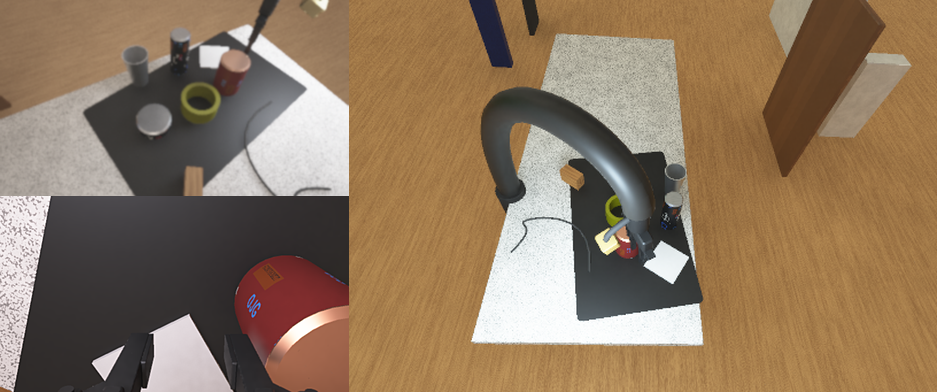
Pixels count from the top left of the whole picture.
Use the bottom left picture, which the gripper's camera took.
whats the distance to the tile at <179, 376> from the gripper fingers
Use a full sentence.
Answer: Right now, the tile at <179, 376> is 126 mm from the gripper tips.
